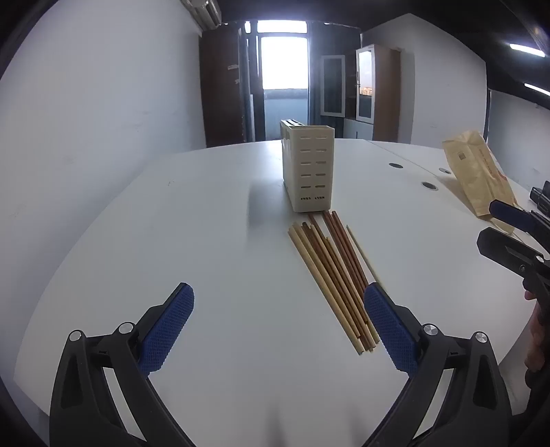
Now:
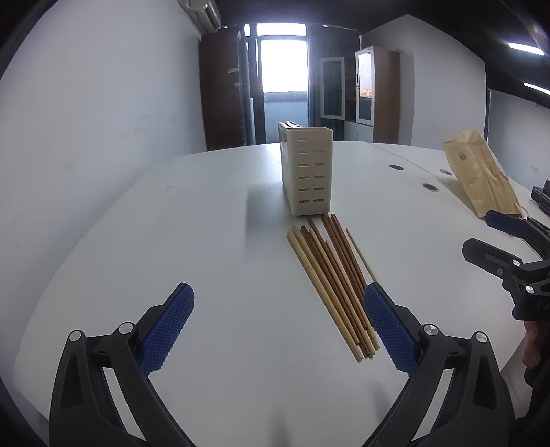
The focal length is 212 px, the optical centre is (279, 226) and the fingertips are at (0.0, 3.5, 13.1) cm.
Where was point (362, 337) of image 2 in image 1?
[362, 330]
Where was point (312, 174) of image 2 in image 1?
[314, 171]
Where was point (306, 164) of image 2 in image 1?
[308, 162]
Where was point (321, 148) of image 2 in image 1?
[323, 146]
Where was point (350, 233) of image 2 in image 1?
[351, 230]
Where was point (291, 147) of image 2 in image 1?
[293, 145]
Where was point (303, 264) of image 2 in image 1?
[305, 260]
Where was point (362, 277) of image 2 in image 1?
[362, 272]
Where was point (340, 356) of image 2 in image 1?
[341, 349]
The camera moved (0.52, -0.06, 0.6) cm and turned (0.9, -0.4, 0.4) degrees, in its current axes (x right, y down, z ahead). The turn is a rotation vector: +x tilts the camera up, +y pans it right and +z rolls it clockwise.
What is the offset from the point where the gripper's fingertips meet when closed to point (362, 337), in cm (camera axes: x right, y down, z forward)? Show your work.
Same point in image 1: (362, 330)
Lens distortion: too large to triangulate
Depth ~ 18.1 cm
Right of the camera ~ 8.4 cm
Down from the camera ~ 11.2 cm
Offset = (right, down, depth) - fingertips = (8.4, 11.2, 18.1) - (0.0, 3.5, 13.1) = (8.4, 7.7, 5.0) cm
Would closing now pinch that exact spot? no
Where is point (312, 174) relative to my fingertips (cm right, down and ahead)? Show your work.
Same point in image 1: (314, 171)
Lens distortion: small
With the camera's turn undone = (314, 171) rotated by (-0.9, 0.4, -0.4) degrees = (315, 174)
Parallax in x = 315 - 312 = 3 px, too small to triangulate
Depth ~ 35.5 cm
Right of the camera ~ 5.8 cm
Down from the camera ~ -9.0 cm
Offset = (right, down, depth) - fingertips = (5.8, -9.0, 35.5) - (0.0, 3.5, 13.1) = (5.8, -12.5, 22.4) cm
Would closing now pinch that exact spot? no
